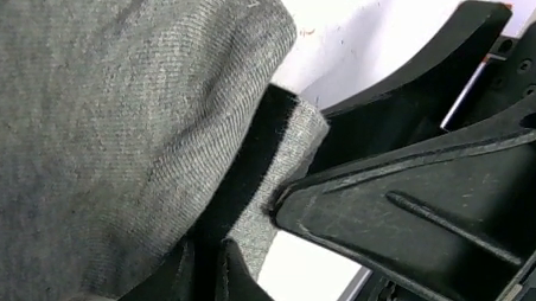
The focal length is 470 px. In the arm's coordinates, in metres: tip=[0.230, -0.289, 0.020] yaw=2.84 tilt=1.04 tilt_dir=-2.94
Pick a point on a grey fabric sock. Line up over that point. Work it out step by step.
Grey fabric sock: at (55, 101)
Going straight down, the gripper lands at: (180, 236)
Error right in the image ≈ -0.042 m
Error up in the image ≈ 0.055 m
Image right, in the arm's axes = (cos(yaw), sin(yaw)) = (cos(2.84), sin(2.84)) = (-0.955, 0.297)
Image up, in the arm's axes = (-sin(yaw), cos(yaw)) = (-0.297, -0.955)
Move = error right × image right + error up × image up = -0.042 × (-0.955, 0.297) + 0.055 × (-0.297, -0.955) = (0.024, -0.065) m
New position = tip + move = (0.230, -0.289) + (0.024, -0.065) = (0.254, -0.354) m
Distance to move = √(0.024² + (-0.065)²) = 0.069 m
Lined up to begin with (within 0.02 m)? 0.069 ≥ 0.02, so no
